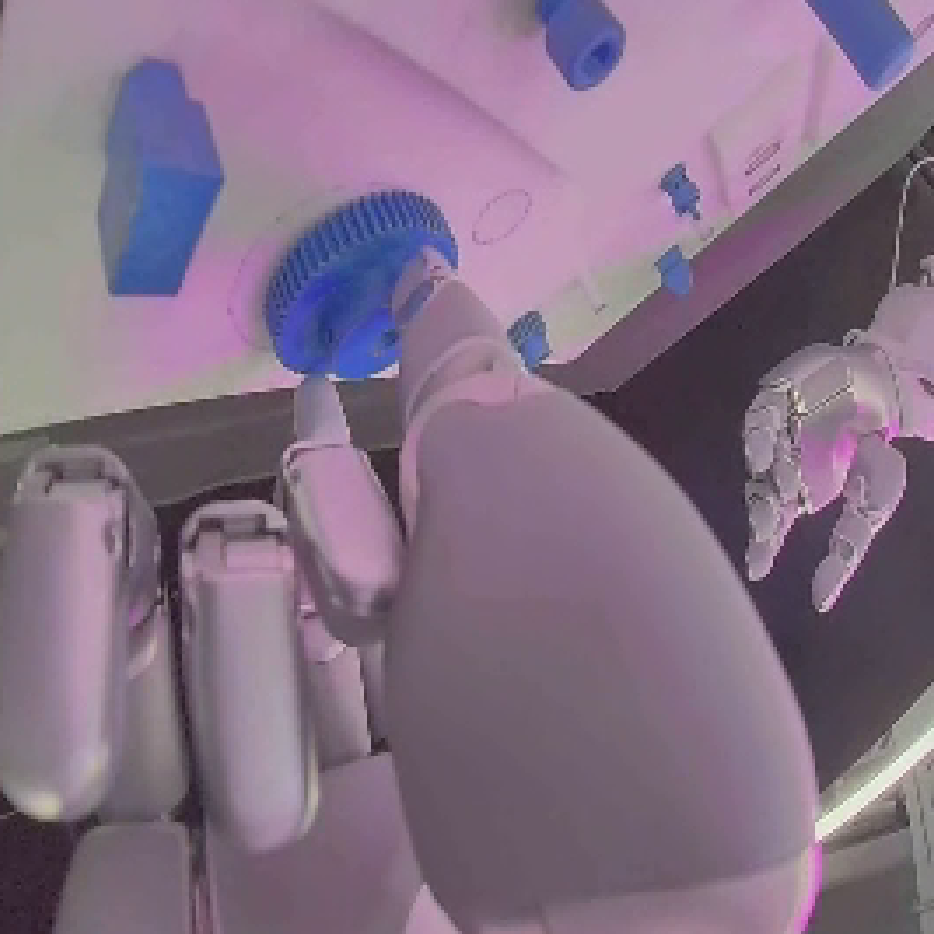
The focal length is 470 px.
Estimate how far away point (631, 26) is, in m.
0.09
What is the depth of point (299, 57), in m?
0.07
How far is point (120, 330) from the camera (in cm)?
10.0
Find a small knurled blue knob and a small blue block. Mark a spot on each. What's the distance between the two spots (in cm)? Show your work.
Small knurled blue knob: at (585, 40), depth ≈ 6.6 cm
Small blue block: at (166, 173), depth ≈ 5.1 cm
Offset across the image ≈ 6.6 cm
Depth offset = 6.6 − 5.1 = 1.5 cm
Distance = √(offset across the image² + depth offset²) = √(6.6² + 1.5²) = 6.8 cm
